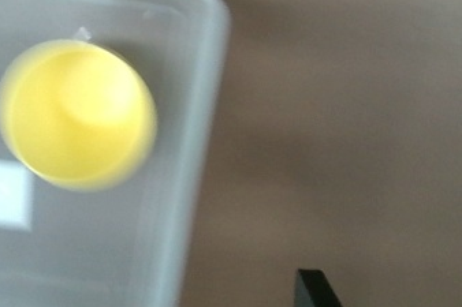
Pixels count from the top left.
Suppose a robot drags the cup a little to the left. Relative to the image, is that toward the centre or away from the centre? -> away from the centre
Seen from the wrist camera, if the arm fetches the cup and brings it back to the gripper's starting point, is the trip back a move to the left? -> no
